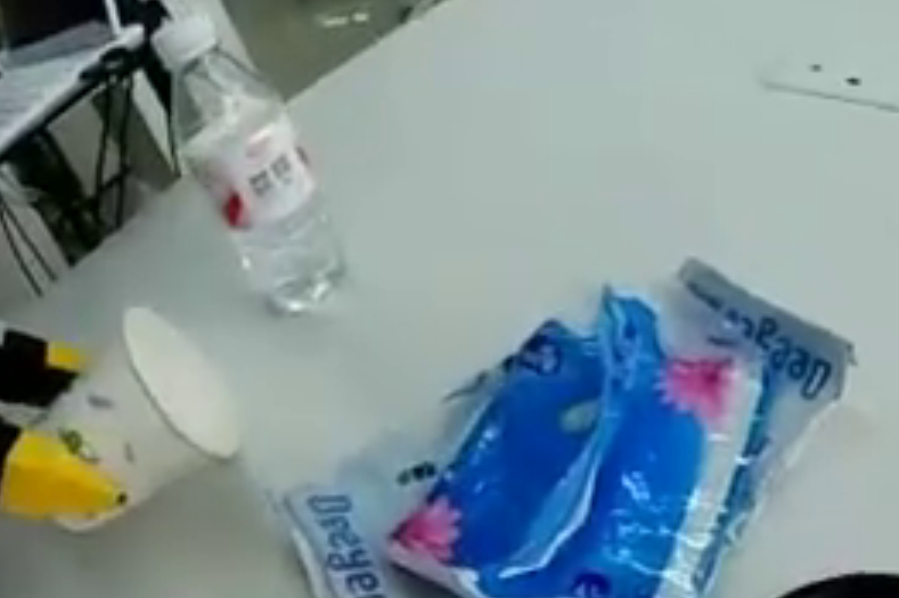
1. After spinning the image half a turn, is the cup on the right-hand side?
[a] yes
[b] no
[a] yes
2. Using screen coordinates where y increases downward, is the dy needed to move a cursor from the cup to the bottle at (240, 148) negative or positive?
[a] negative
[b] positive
[a] negative
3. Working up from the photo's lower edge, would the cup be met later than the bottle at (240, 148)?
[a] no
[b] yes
[a] no
